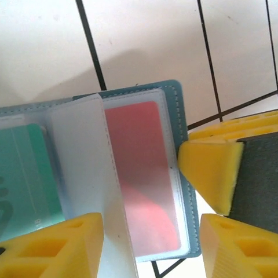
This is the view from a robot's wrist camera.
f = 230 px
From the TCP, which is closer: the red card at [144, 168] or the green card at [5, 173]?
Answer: the red card
